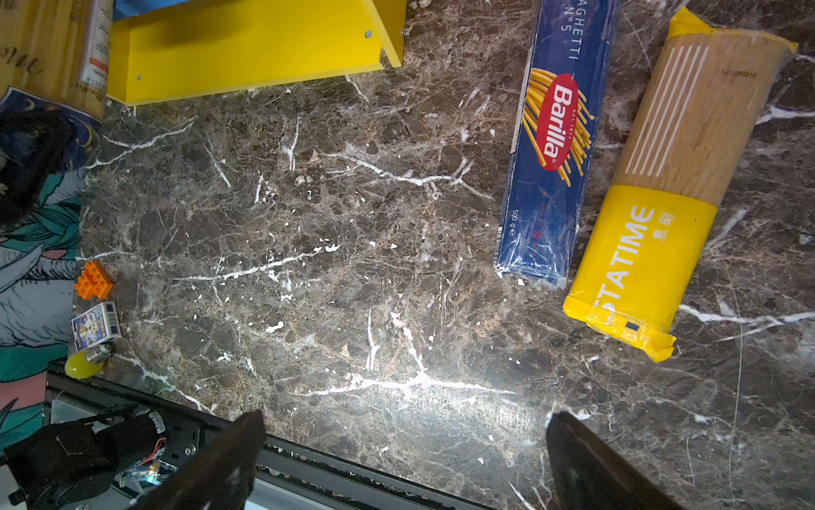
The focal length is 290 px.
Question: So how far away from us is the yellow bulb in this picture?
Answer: 47.6 cm

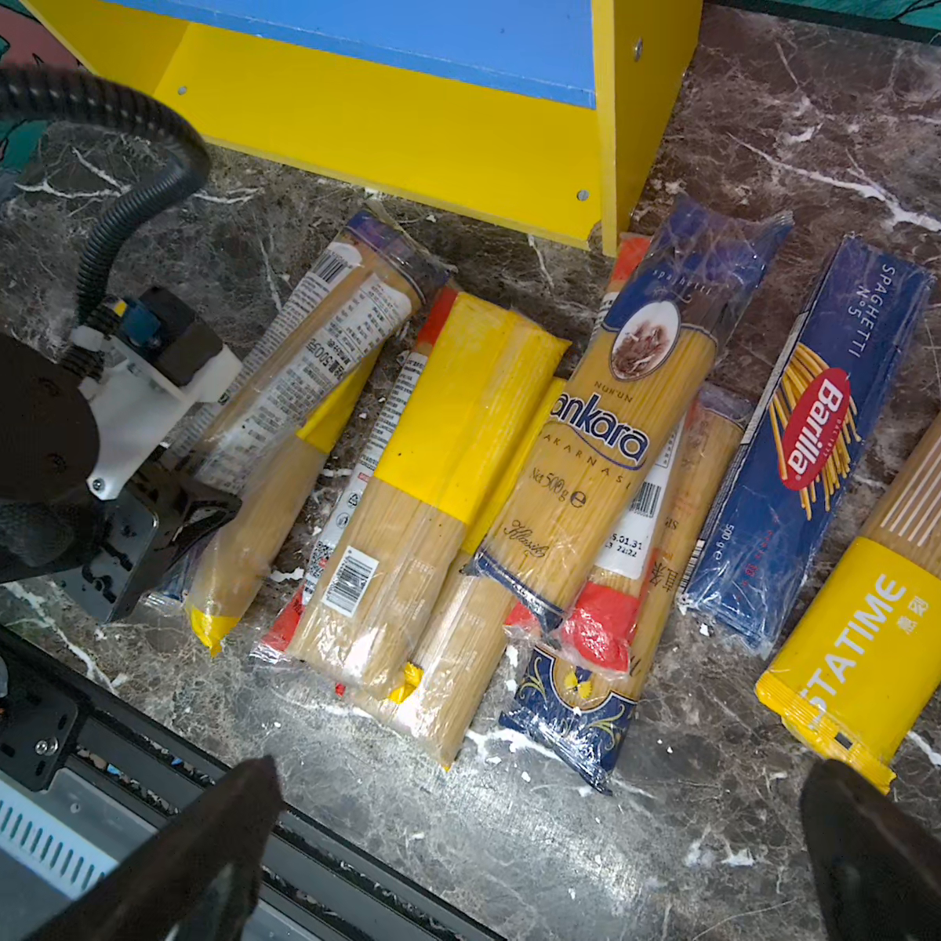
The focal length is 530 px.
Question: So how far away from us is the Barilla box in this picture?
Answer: 34.4 cm

